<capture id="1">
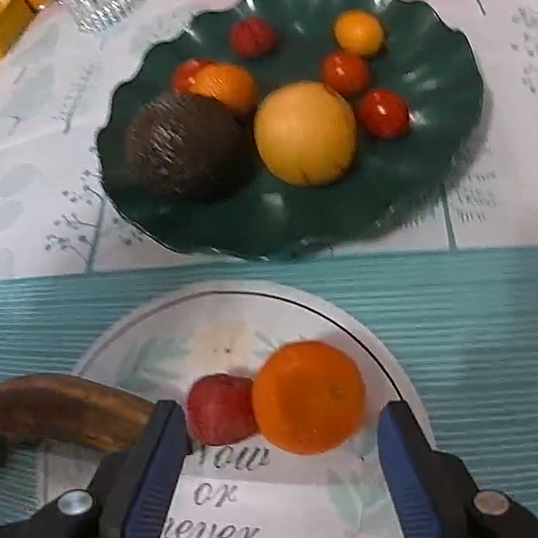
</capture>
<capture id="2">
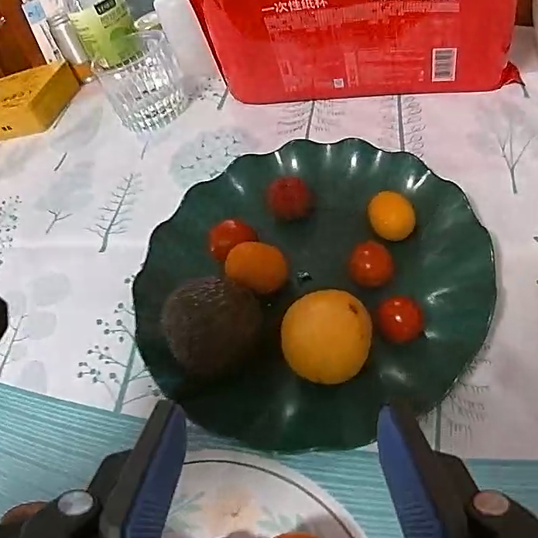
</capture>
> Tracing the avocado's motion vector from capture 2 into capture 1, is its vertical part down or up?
Up.
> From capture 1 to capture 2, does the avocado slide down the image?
Yes.
